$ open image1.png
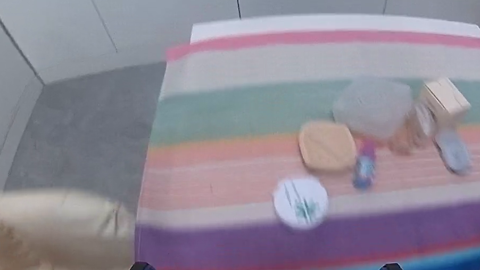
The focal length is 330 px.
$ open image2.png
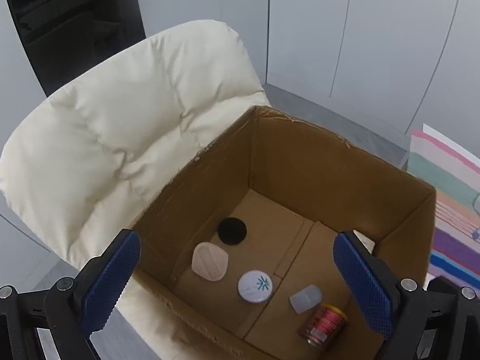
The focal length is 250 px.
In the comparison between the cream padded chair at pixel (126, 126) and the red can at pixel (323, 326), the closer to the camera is the red can.
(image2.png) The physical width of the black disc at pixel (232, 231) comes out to 0.055 m.
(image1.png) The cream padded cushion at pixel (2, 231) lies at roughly 0.287 m from the camera.
